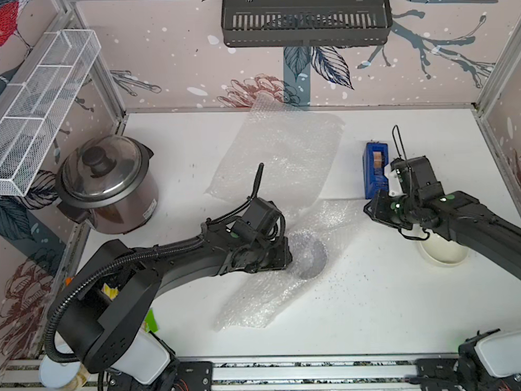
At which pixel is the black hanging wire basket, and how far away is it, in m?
(268, 21), 1.083 m
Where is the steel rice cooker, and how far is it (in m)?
(107, 183), 0.856 m
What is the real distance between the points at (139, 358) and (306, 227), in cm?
43.2
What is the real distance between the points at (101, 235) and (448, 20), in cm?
107.4
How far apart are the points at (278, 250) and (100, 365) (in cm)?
41.3
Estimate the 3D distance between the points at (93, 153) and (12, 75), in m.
0.228
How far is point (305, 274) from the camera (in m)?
0.827
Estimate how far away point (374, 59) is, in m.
1.153
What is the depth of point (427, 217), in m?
0.645
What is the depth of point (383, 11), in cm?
94.5
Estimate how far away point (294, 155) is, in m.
1.119
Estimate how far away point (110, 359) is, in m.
0.455
